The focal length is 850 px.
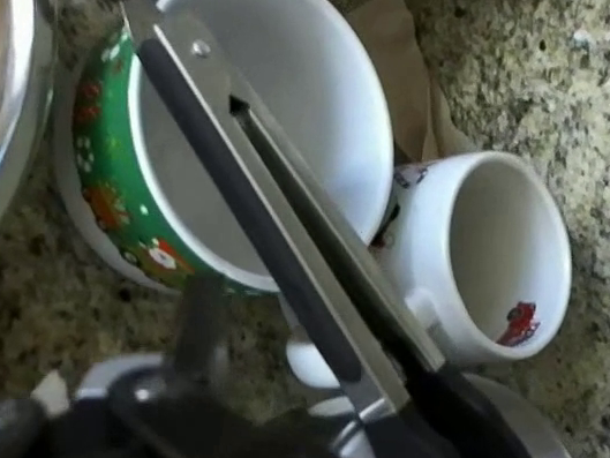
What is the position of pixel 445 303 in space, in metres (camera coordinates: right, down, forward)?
(0.055, 0.029, 0.333)

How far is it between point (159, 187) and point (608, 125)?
0.809 ft

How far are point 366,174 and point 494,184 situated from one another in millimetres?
69

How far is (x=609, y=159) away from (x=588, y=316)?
0.262 feet

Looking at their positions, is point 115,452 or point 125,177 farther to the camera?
point 125,177

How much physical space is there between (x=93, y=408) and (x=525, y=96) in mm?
368

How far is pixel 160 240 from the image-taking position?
0.902ft

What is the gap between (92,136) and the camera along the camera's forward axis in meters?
0.278

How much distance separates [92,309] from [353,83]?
0.453ft

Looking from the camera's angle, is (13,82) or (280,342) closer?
(13,82)

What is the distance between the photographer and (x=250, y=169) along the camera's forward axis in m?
0.224

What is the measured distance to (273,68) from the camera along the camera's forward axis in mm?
347

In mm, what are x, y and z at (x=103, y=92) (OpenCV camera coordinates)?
(-66, -44, 273)

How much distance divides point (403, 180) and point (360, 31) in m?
0.128

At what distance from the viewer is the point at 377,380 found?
0.693 ft

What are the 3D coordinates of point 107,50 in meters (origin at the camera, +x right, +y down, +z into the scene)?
(-0.067, -0.061, 0.285)

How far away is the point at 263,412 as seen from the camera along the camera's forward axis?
0.384 metres

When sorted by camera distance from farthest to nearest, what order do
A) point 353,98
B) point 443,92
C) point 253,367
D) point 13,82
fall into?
point 443,92
point 253,367
point 353,98
point 13,82

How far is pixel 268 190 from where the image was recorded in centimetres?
22.3

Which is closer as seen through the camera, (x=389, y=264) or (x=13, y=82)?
(x=13, y=82)

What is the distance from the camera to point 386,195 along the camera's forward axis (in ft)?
1.087

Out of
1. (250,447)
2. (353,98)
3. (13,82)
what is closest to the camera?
(250,447)

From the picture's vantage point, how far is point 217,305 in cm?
14.2
